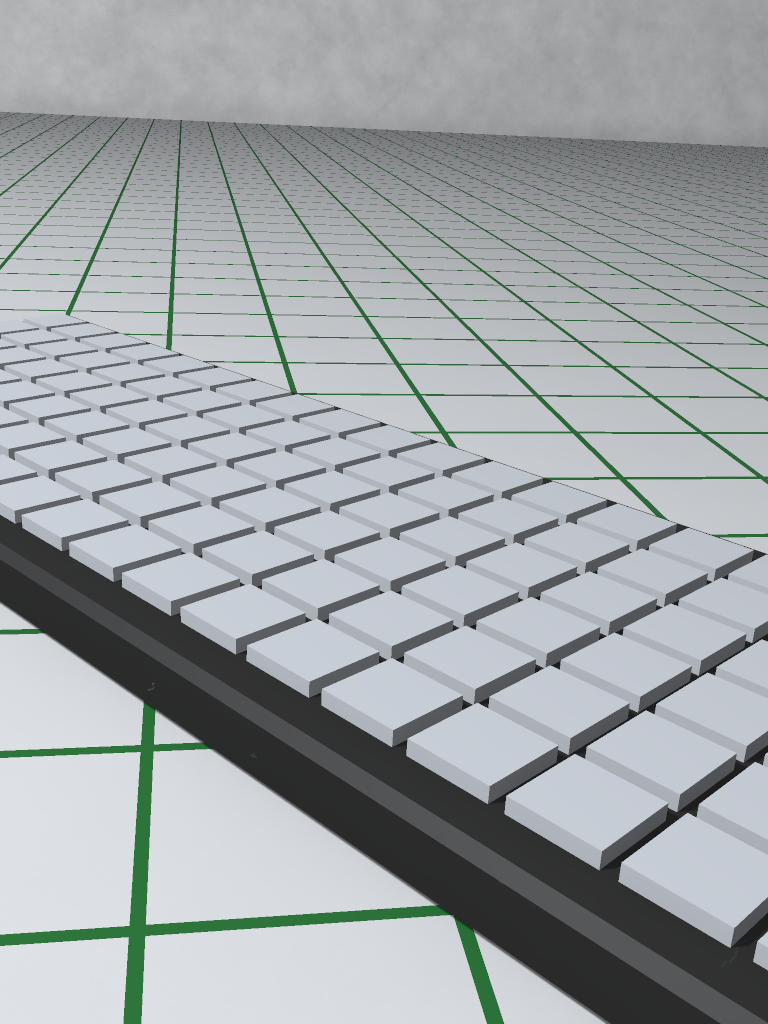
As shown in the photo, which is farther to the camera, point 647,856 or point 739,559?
point 739,559

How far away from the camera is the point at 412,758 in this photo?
17.2 cm

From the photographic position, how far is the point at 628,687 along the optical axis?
0.624 feet

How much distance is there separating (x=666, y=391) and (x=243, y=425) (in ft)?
0.632

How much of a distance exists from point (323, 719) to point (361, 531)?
0.234 ft

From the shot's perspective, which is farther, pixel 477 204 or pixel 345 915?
pixel 477 204

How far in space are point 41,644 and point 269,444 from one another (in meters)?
0.095

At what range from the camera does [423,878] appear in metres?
0.162

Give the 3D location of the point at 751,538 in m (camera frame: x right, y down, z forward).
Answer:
(0.096, 0.007, 0.301)

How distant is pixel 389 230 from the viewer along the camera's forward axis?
81.6 cm

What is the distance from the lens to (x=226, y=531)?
0.243 metres

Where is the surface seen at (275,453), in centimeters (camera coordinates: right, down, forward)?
(-2.7, -1.5, 29.2)

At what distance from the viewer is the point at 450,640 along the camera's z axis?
0.202 metres

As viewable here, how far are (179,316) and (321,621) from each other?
0.337 meters

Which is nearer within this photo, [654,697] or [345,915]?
[345,915]

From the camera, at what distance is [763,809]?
16.0cm

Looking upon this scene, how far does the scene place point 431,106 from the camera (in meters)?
2.022

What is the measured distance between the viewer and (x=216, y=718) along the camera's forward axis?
0.191m

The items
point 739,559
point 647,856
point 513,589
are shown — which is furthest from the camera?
point 739,559

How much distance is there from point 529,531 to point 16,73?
1908 mm

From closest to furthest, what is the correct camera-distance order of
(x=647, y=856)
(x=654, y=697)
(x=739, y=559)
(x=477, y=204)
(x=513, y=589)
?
(x=647, y=856)
(x=654, y=697)
(x=513, y=589)
(x=739, y=559)
(x=477, y=204)

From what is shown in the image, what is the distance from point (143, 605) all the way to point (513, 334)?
0.334 metres

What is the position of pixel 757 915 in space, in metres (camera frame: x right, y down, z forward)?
(0.046, 0.050, 0.142)
